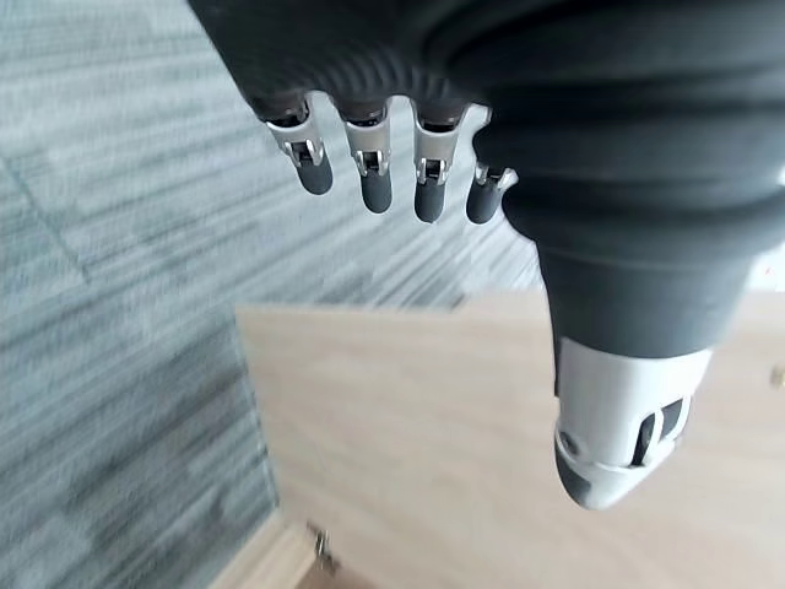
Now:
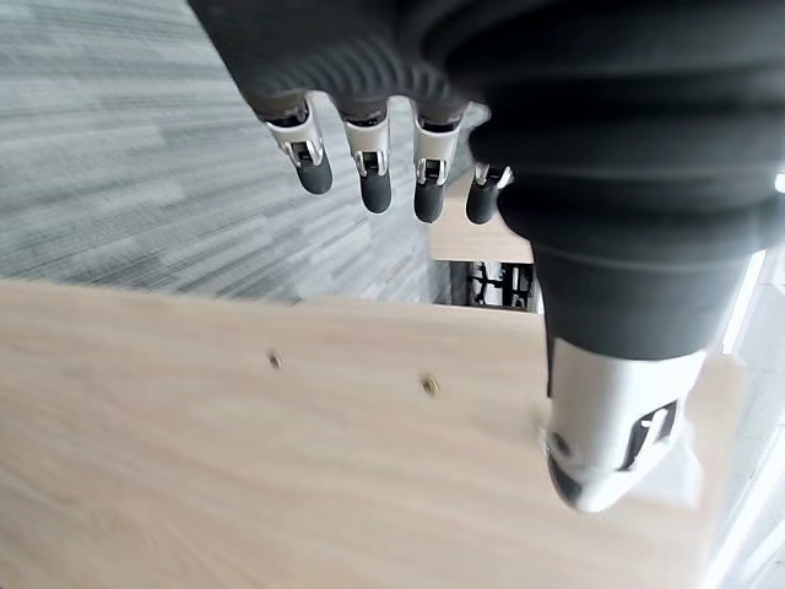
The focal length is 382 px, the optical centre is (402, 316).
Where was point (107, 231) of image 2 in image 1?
[347, 258]
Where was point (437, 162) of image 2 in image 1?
on the gripper
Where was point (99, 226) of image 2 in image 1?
[343, 255]
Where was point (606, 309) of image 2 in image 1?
on the gripper
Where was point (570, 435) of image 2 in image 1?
on the gripper
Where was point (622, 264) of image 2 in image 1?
on the gripper
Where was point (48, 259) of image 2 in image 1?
[317, 286]
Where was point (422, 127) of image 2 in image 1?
on the gripper
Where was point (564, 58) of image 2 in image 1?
on the gripper
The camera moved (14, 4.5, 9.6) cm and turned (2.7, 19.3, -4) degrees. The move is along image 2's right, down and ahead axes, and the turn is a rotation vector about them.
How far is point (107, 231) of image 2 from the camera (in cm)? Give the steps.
Match in image 1: (347, 258)
Lens distortion: small
With the camera's turn undone = (347, 258) rotated by (-2.7, -19.3, 4) degrees = (208, 262)
Parallax in x = 208 - 107 = 101 px
Pixels from centre = 208 - 402 = -194 px
Depth = (focal length × move right - pixels from centre × move ahead) / parallax = (382 × 14 - (-194) × 9.6) / 101 = (5348 - (-1862.4)) / 101 = 7210.4 / 101 = 71.4 cm
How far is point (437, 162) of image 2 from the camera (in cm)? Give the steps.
Match in image 1: it moves with the camera, so can't triangulate
Depth by eye ≈ 16.1 cm
